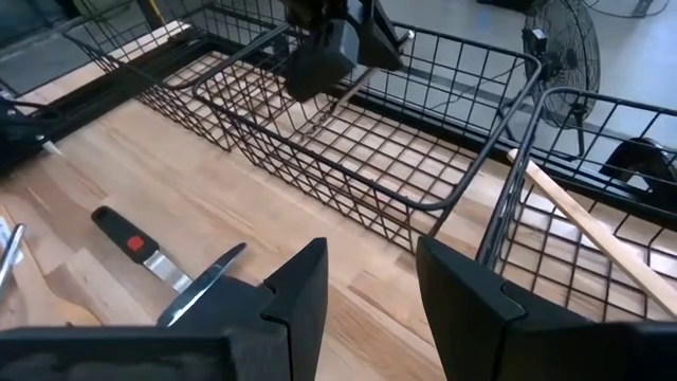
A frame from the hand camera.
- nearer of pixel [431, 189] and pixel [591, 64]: Pixel [431, 189]
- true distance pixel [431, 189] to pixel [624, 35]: 259 centimeters
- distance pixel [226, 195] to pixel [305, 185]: 9 centimeters
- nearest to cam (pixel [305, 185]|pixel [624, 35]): Pixel [305, 185]
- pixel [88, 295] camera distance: 34 centimeters
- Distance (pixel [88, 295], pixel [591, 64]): 150 centimeters
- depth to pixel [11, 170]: 47 centimeters
